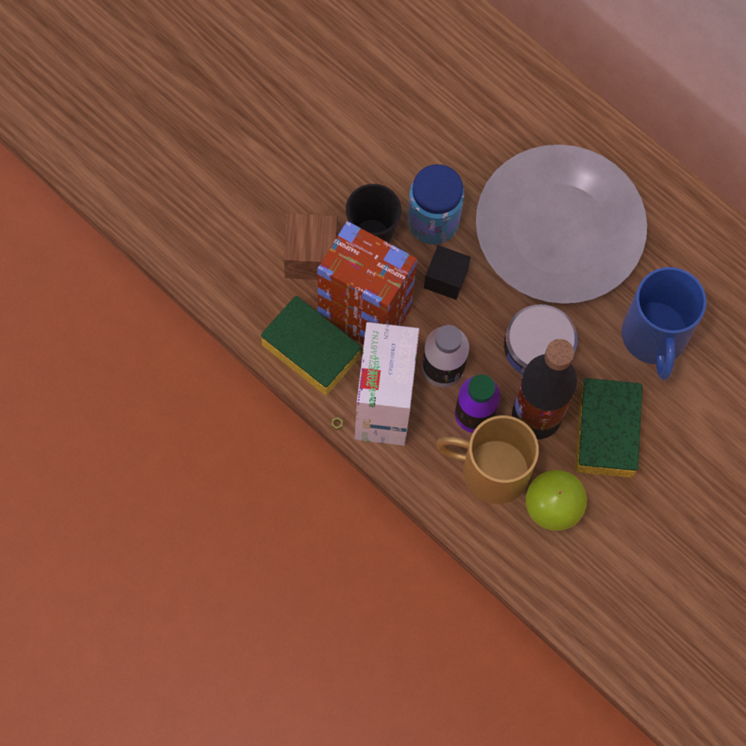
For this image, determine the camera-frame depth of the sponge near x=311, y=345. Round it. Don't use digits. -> Two hundred twenty-two centimetres
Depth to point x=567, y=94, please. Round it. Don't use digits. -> Two hundred thirty-seven centimetres
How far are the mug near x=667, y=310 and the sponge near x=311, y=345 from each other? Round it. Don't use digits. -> Forty-three centimetres
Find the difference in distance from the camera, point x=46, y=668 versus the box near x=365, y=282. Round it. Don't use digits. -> Ninety centimetres
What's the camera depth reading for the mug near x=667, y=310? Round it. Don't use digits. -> Two hundred twenty-eight centimetres
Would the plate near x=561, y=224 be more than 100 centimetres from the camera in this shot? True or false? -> True
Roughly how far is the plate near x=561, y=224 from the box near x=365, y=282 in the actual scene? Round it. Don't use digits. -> Thirty-three centimetres
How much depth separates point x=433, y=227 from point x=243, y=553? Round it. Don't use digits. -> Eighty-two centimetres
